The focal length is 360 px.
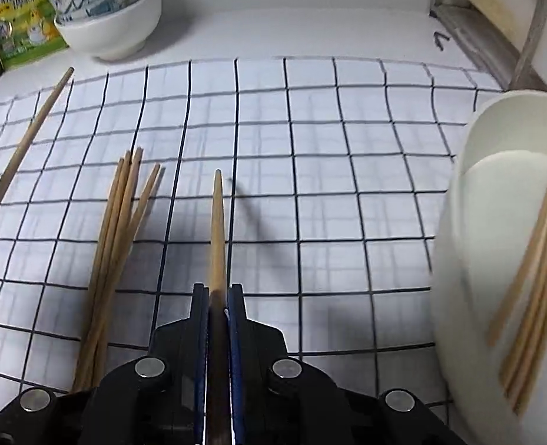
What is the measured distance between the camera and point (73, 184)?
0.284 meters

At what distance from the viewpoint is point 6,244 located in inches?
9.95

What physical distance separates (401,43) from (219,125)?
0.265 m

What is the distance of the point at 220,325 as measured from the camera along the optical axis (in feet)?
0.368

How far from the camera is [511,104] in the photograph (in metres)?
0.225

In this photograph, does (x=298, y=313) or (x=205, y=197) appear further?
(x=205, y=197)

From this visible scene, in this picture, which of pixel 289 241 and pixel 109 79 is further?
pixel 109 79

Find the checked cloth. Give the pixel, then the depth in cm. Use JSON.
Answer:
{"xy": [331, 166], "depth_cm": 28.8}

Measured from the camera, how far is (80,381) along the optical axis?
0.195 m

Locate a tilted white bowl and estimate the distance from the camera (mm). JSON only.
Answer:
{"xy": [508, 142], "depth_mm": 255}

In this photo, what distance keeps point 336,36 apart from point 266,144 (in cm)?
20.9

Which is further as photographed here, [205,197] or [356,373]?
[205,197]

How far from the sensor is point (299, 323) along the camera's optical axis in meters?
0.223

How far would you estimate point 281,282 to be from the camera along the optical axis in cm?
23.9

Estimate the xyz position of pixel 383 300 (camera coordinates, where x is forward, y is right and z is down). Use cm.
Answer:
(23.0, 7.4, 5.1)

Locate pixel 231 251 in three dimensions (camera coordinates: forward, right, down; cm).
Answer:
(25.1, -2.9, 2.0)

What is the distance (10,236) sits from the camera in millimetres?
258

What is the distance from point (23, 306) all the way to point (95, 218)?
94mm

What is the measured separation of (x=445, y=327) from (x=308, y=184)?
0.149 metres
